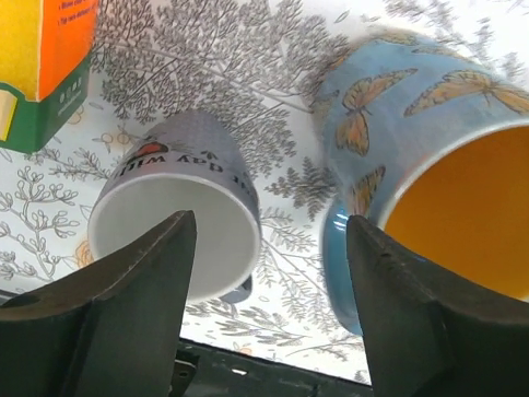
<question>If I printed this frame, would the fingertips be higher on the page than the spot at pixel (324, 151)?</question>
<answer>No.</answer>
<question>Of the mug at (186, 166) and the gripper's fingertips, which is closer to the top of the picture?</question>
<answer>The mug at (186, 166).</answer>
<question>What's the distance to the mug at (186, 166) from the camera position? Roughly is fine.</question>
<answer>Approx. 161 millimetres.</answer>
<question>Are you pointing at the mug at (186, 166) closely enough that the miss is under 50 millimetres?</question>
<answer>Yes.</answer>
